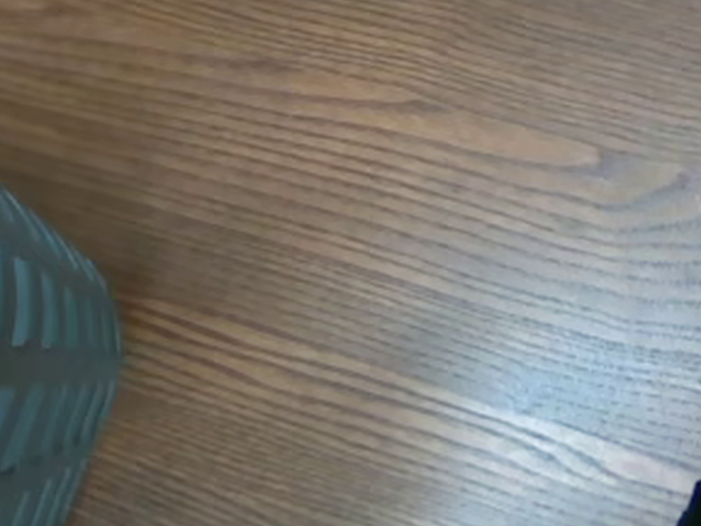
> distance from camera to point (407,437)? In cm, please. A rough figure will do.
35 centimeters
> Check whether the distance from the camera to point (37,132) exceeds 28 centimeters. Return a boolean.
true
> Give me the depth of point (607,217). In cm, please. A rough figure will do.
36 centimeters
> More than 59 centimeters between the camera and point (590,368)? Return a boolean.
false
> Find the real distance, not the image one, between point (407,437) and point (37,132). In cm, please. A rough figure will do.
22 centimeters
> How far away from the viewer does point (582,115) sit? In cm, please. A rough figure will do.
36 centimeters
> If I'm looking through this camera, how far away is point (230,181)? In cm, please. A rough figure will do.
36 centimeters
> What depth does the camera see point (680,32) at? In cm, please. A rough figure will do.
37 centimeters
